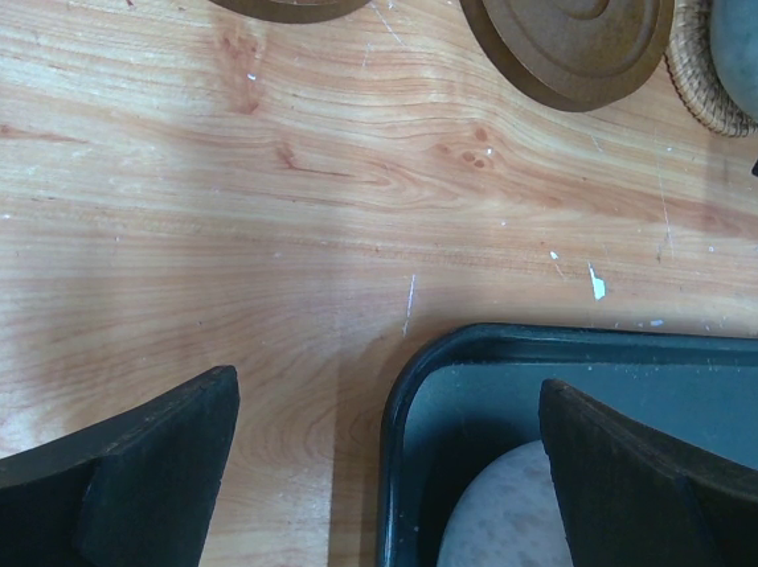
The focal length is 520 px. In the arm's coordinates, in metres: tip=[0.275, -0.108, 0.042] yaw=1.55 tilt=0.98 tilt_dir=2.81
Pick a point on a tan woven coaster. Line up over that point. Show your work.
Tan woven coaster: at (696, 82)
Where the gripper would land: (347, 377)
Offset right in the image ≈ 0.167 m
Offset up in the image ≈ 0.140 m
Image right, in the arm's axes = (cos(yaw), sin(yaw)) = (cos(1.55), sin(1.55)) = (0.021, 1.000)
Image up, in the arm's axes = (-sin(yaw), cos(yaw)) = (-1.000, 0.021)
Move = offset right × image right + offset up × image up = 0.167 × (0.021, 1.000) + 0.140 × (-1.000, 0.021) = (-0.136, 0.170) m
Target = tip + move = (0.275, -0.108) + (-0.136, 0.170) = (0.139, 0.062) m
Length of the move = √((-0.136)² + 0.170²) = 0.218 m
Lined up before moving (within 0.02 m)? 0.218 ≥ 0.02, so no
